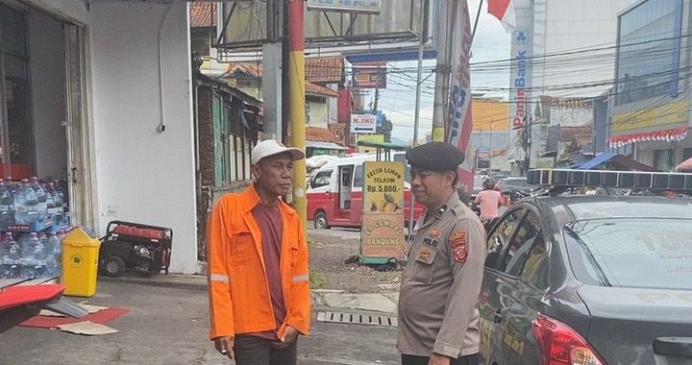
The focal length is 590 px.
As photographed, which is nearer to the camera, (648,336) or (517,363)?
(648,336)

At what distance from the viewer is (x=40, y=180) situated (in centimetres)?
800

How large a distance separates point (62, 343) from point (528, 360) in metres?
3.94

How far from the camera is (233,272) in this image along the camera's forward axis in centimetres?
283

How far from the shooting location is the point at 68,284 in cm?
648

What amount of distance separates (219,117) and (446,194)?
8.54 m

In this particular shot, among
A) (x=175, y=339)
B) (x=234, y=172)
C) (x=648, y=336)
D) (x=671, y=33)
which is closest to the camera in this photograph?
(x=648, y=336)

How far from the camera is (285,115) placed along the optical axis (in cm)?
784

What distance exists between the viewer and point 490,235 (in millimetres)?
4699

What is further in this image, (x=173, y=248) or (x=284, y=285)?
(x=173, y=248)

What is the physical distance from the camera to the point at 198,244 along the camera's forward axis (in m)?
9.10

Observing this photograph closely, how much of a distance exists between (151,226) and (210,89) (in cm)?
290

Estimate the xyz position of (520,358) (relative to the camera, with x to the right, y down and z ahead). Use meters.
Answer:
(0.82, 0.83, 2.77)

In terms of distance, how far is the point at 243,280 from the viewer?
9.27ft

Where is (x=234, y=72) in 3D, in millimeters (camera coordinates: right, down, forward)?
(-3749, -3717, 19781)

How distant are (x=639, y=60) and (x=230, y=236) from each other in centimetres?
3140

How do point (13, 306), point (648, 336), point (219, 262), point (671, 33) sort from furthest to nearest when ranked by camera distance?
point (671, 33) > point (13, 306) > point (219, 262) > point (648, 336)

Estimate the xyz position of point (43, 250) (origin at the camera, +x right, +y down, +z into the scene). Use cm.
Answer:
(-360, 81, 698)

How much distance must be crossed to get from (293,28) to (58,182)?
3.89m

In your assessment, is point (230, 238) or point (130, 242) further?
point (130, 242)

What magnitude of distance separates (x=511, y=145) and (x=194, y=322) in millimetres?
69865

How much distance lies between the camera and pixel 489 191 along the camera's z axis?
1241 centimetres

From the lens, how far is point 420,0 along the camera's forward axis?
12.2 metres
